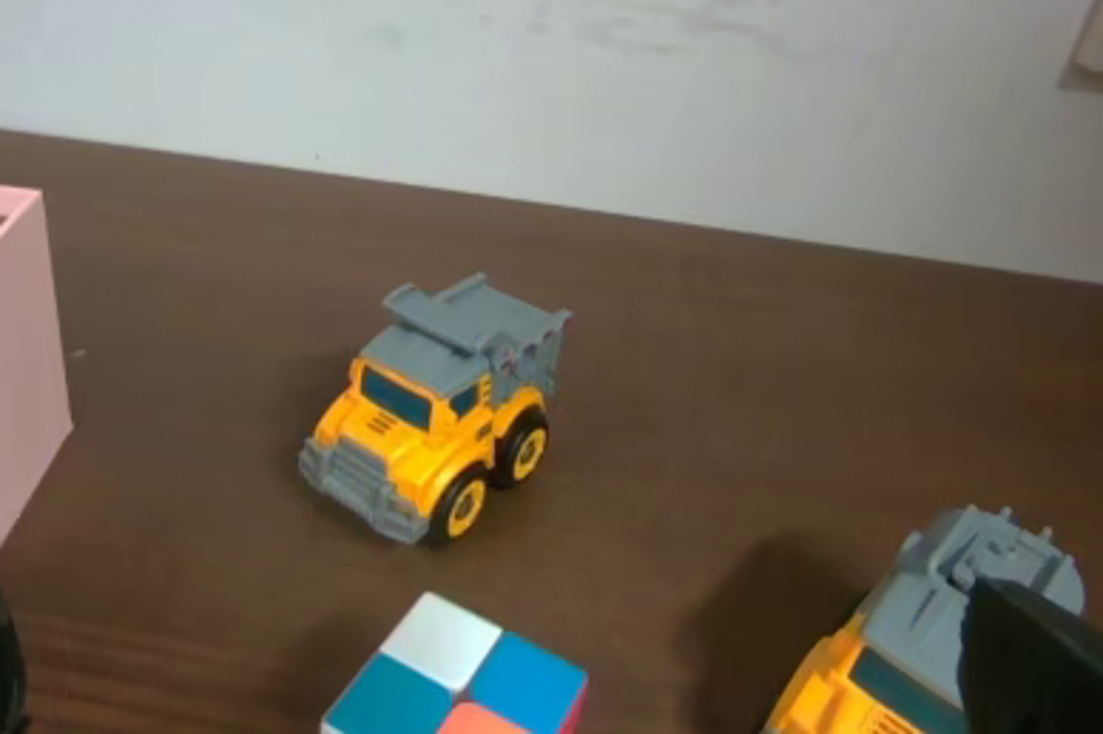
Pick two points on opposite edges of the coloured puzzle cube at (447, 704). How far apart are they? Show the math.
Physical size ≈ 6.0 cm
Endpoints: (336, 704), (581, 704)
Apparent size = 581 − 336 = 245 px
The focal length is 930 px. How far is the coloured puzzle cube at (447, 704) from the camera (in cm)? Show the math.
Depth = focal length × physical size / apparent size = 930 × 6.0 / 245 = 22.8 cm
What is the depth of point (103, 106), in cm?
61.8
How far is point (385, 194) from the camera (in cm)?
60.2
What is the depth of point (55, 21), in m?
0.591
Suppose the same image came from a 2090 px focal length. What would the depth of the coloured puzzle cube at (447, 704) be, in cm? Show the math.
Depth = focal length × physical size / apparent size = 2090 × 6.0 / 245 = 51.2 cm
